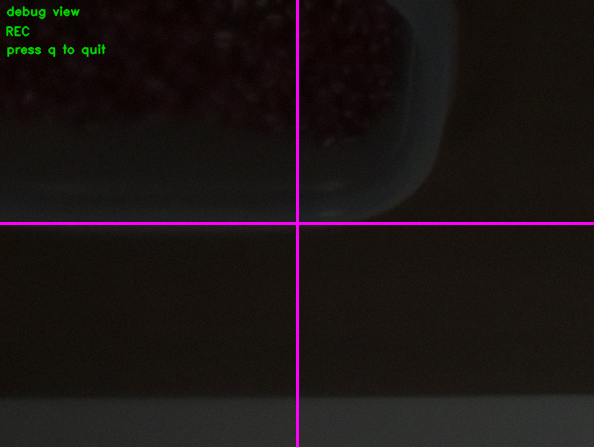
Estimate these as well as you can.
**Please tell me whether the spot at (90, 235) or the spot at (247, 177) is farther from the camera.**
It would be the spot at (90, 235).

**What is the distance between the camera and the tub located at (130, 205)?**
That's 12.5 in.

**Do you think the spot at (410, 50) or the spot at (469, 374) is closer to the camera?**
The spot at (410, 50) sits closer.

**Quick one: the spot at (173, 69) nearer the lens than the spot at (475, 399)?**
yes

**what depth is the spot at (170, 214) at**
12.5 in or so.

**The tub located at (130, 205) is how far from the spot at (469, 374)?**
Somewhere around 12.9 in.

